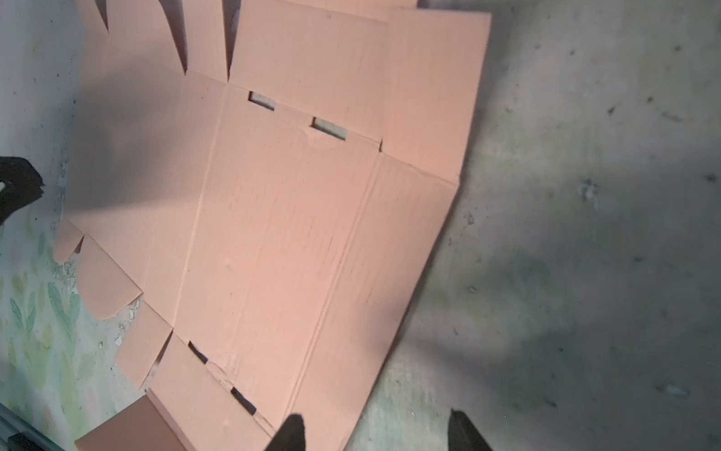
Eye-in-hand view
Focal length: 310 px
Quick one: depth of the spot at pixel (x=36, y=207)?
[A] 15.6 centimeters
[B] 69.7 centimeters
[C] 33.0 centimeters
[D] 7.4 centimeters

[C] 33.0 centimeters

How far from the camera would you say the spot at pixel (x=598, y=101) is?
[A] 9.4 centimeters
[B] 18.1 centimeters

[A] 9.4 centimeters

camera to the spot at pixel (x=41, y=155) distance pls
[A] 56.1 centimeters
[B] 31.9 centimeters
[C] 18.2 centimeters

[B] 31.9 centimeters

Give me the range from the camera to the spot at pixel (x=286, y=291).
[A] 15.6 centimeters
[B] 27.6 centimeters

[A] 15.6 centimeters

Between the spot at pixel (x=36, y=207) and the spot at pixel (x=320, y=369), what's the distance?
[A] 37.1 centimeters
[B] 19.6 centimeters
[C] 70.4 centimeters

[A] 37.1 centimeters

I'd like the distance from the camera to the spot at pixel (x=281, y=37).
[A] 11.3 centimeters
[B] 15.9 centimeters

[B] 15.9 centimeters

